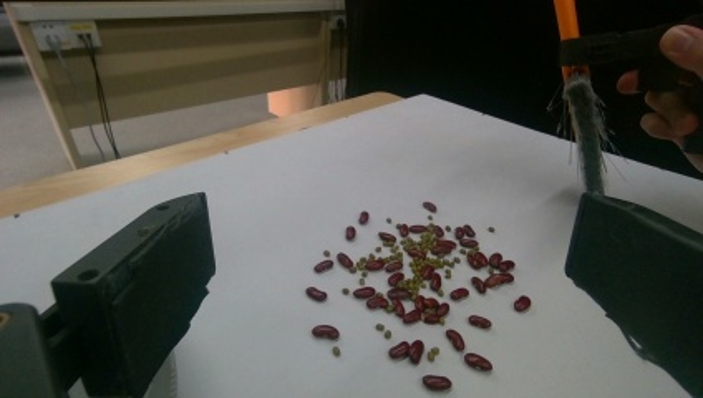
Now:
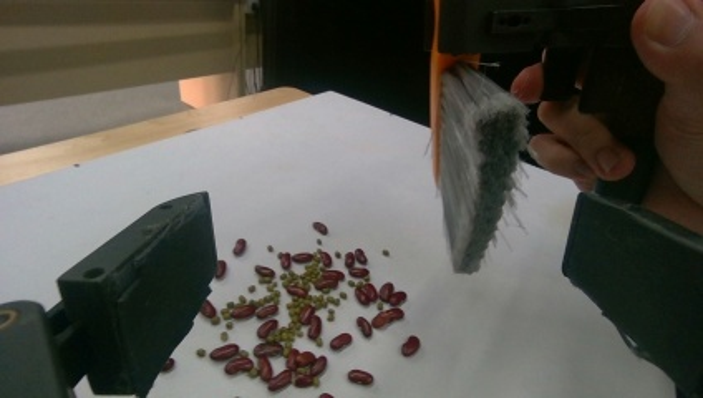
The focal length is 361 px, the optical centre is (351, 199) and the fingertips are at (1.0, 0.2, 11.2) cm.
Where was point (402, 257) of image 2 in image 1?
[507, 234]
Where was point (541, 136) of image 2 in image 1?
[648, 115]
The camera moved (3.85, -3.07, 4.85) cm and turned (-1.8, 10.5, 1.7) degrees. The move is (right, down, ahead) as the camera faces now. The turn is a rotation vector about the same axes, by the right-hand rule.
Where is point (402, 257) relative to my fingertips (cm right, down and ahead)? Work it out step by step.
In image 1: (507, 234)
Lens distortion: small
With the camera's turn undone = (507, 234) rotated by (1.8, -10.5, -1.7) degrees = (434, 217)
Disparity in y = 217 - 257 = -40 px
Pixels from centre = 217 - 199 = 18 px
Depth = (focal length * move down - pixels from centre * move ahead) / disparity = (361 * (-3.07) - 18 * 4.85) / (-40) = (-1108.27 - 87.3) / (-40) = -1195.57 / (-40) = 29.9 cm
Right of the camera = (x - centre x) * depth / focal length = (402 - 351) * 29.9 / 361 = 4.2 cm
Down from the camera = (y - centre y) * depth / focal length = (257 - 199) * 29.9 / 361 = 4.8 cm
Offset = (right, down, depth) - fingertips = (4.2, 4.8, 29.9) - (1.0, 0.2, 11.2) = (3.2, 4.6, 18.7) cm
Would the fingertips close on that exact spot? no
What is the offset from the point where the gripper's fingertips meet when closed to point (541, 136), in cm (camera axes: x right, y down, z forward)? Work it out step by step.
In image 1: (648, 115)
Lens distortion: small
With the camera's turn undone = (648, 115) rotated by (1.8, -10.5, -1.7) degrees = (550, 107)
Disparity in y = 107 - 136 = -29 px
Pixels from centre = 107 - 199 = -92 px
Depth = (focal length * move down - pixels from centre * move ahead) / disparity = (361 * (-3.07) - (-92) * 4.85) / (-29) = (-1108.27 - (-446.2)) / (-29) = -662.07 / (-29) = 22.8 cm
Right of the camera = (x - centre x) * depth / focal length = (541 - 351) * 22.8 / 361 = 12.0 cm
Down from the camera = (y - centre y) * depth / focal length = (136 - 199) * 22.8 / 361 = -4.0 cm
Offset = (right, down, depth) - fingertips = (12.0, -4.0, 22.8) - (1.0, 0.2, 11.2) = (11.0, -4.2, 11.6) cm
Would the fingertips close on that exact spot? no
